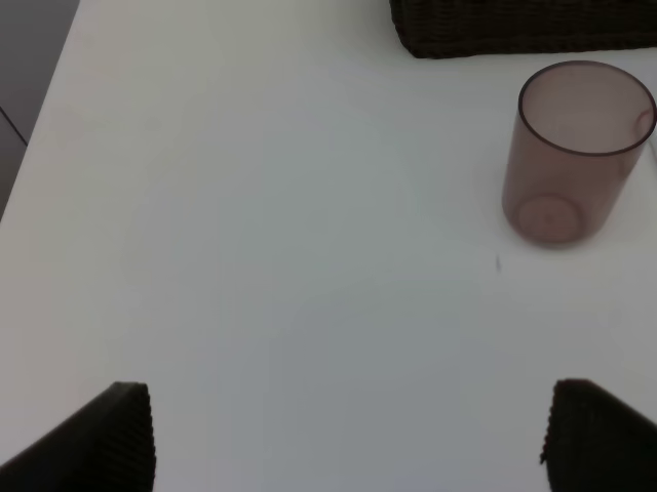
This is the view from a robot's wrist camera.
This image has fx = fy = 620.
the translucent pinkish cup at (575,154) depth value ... 31.6 cm
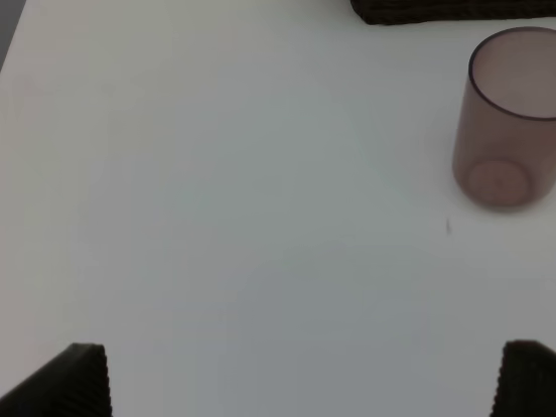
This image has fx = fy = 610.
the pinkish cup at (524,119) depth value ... 31.5 cm
